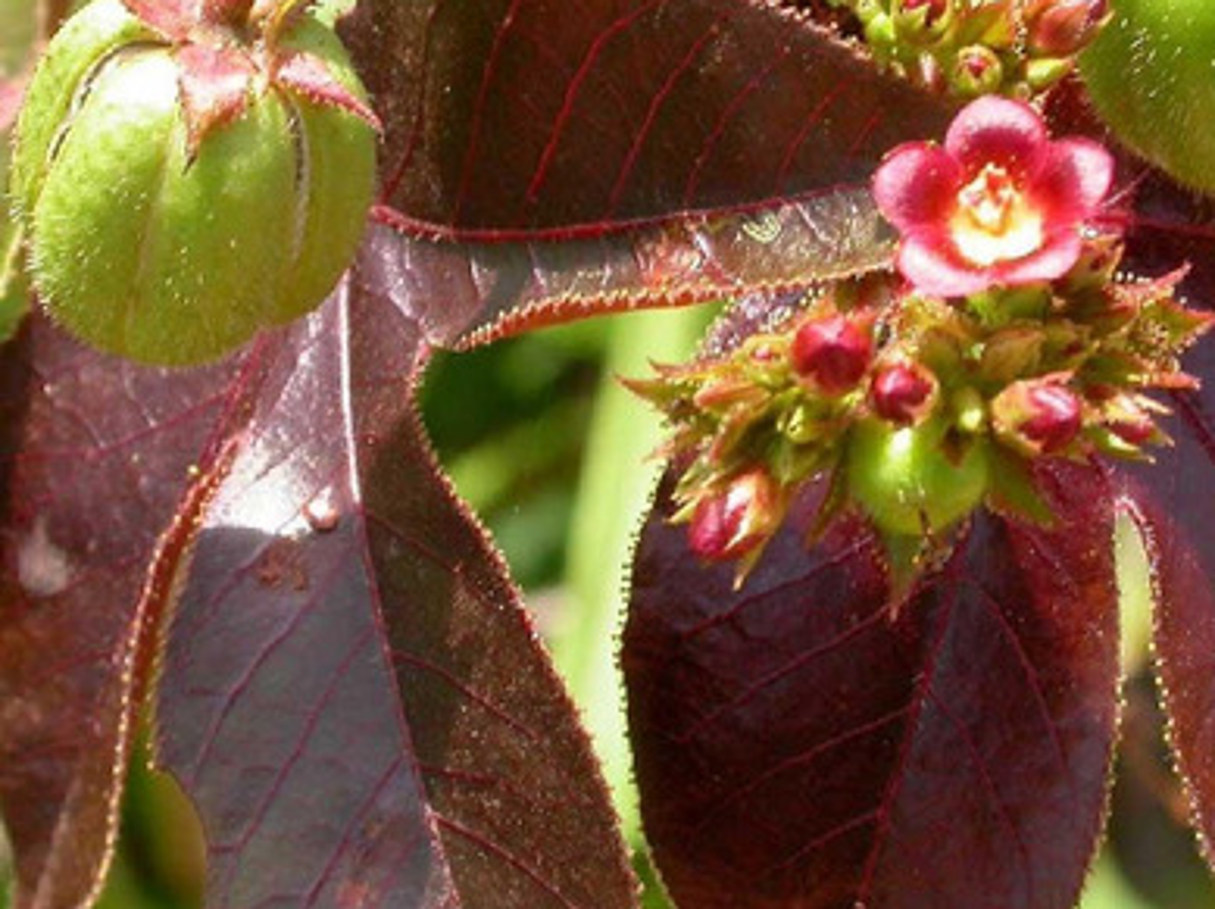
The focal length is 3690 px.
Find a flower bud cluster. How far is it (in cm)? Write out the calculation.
Position in the image: (922, 404)
Edges: (679, 460), (1197, 335)
Size in the image = √((1197 - 679)² + (460 - 335)²) = 533 px
Actual size ≈ 1.7 cm
Distance from the camera = focal length × actual size / size in the image = 3690 × 1.7 / 533 = 11.8 cm
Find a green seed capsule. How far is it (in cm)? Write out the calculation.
Position in the image: (182, 188)
Edges: (14, 188), (373, 179)
Size in the image = √((373 - 14)² + (188 - 179)²) = 359 px
Actual size ≈ 1.1 cm
Distance from the camera = focal length × actual size / size in the image = 3690 × 1.1 / 359 = 11.3 cm
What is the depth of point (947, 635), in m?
0.126
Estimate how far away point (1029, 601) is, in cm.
12.7
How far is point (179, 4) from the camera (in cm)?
11.3
